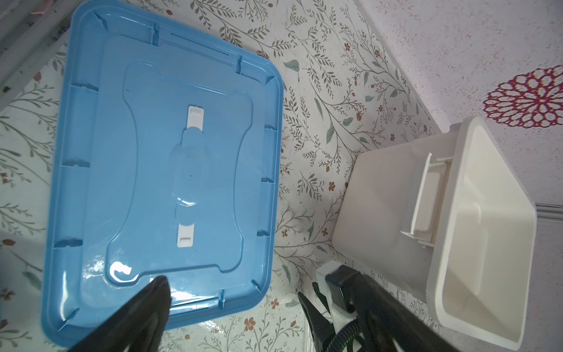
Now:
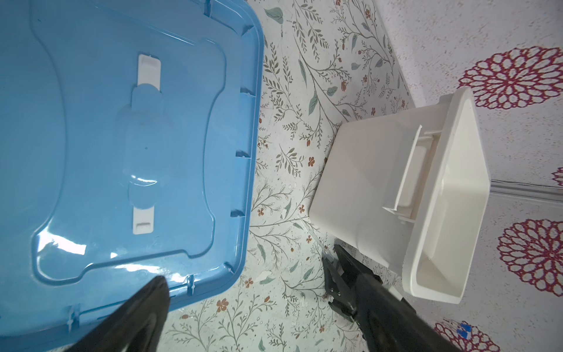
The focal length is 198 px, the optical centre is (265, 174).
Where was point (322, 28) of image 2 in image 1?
[334, 70]
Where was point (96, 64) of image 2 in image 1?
[159, 115]
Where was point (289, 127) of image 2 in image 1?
[308, 155]
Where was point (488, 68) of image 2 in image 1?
[513, 89]
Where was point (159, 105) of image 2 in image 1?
[201, 142]
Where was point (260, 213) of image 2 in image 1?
[284, 234]
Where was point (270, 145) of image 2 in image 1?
[291, 171]
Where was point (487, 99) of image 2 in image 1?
[520, 119]
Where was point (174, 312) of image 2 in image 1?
[206, 324]
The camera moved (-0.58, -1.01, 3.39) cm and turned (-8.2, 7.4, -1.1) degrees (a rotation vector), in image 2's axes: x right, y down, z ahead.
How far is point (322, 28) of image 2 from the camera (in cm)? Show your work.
Same point in image 1: (334, 70)
Lens distortion: small, but non-square pixels can throw off triangulation
Depth by eye ≈ 32.0 cm
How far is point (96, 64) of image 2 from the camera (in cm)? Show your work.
Same point in image 1: (159, 115)
Lens distortion: small, but non-square pixels can throw off triangulation
Depth by eye ≈ 17.0 cm
